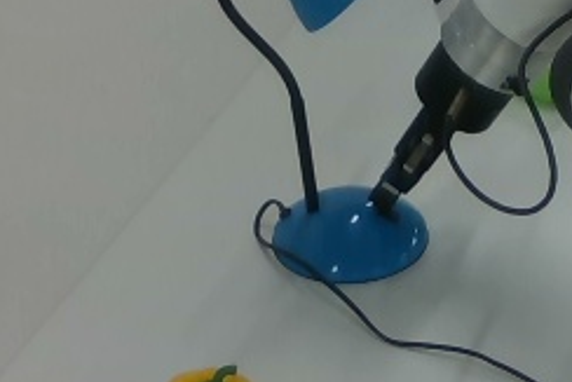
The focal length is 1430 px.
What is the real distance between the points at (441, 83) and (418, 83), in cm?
3.0
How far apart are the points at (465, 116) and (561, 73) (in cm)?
14.8
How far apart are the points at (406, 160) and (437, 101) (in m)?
0.054
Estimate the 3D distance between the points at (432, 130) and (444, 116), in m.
0.018
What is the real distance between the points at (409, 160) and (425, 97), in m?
0.053
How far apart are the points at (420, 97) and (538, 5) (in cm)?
13.7
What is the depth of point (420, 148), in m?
1.160
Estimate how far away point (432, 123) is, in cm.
115.0
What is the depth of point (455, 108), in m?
1.136
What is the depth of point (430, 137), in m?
1.160
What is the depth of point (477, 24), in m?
1.085
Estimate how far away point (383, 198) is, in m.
1.242
